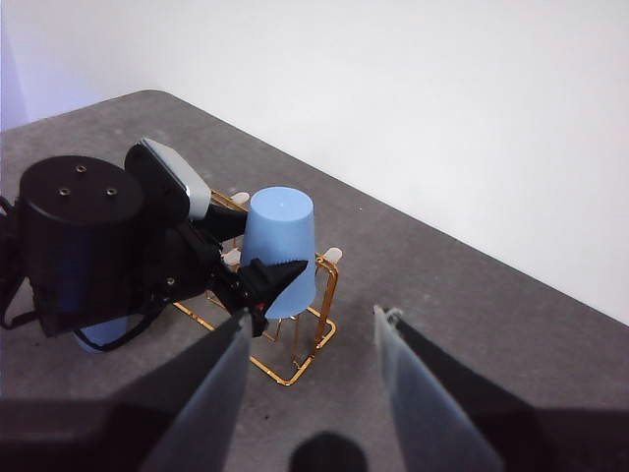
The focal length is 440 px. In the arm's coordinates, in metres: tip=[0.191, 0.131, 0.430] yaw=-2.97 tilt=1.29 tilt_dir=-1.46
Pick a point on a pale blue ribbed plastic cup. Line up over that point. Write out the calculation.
Pale blue ribbed plastic cup: at (280, 218)
Spot straight below the gripper: below the image
Error right in the image ≈ -0.010 m
Error up in the image ≈ 0.196 m
Image right, in the arm's axes = (cos(yaw), sin(yaw)) = (cos(-2.97), sin(-2.97)) = (-0.985, -0.171)
Image up, in the arm's axes = (-sin(yaw), cos(yaw)) = (0.171, -0.985)
Move = error right × image right + error up × image up = -0.010 × (-0.985, -0.171) + 0.196 × (0.171, -0.985) = (0.043, -0.191) m
Goal = tip + move = (0.191, 0.131) + (0.043, -0.191) = (0.234, -0.060) m
Length of the move = √(0.043² + (-0.191)²) = 0.196 m
Lined up before moving (within 0.02 m)? 0.196 ≥ 0.02, so no
